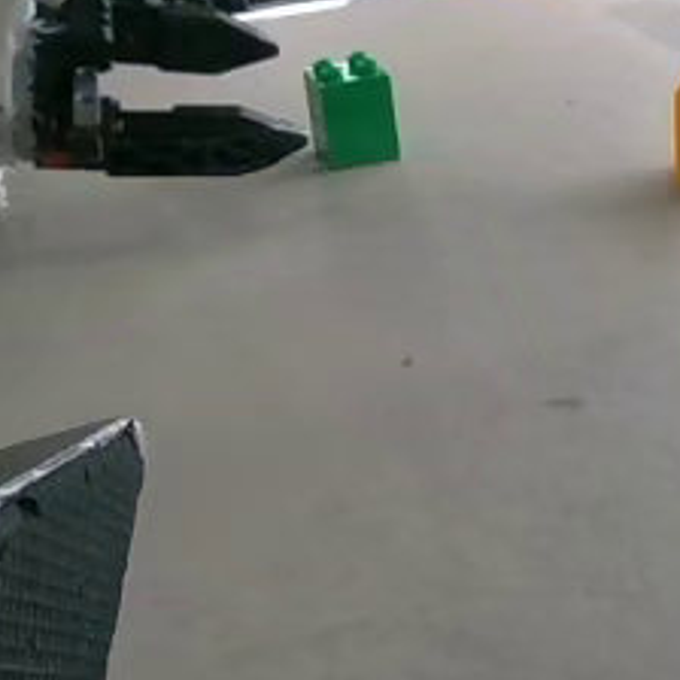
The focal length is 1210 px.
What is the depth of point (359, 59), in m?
0.489
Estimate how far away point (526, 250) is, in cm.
40.0
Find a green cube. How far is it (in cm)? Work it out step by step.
Pixel: (356, 135)
Edges: (345, 63), (360, 166)
Size in the image = sqrt((360 - 345)**2 + (166 - 63)**2) = 104 px
True size ~ 4.2 cm
Depth = focal length * true size / size in the image = 1210 * 4.2 / 104 = 48.9 cm
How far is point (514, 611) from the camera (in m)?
0.243
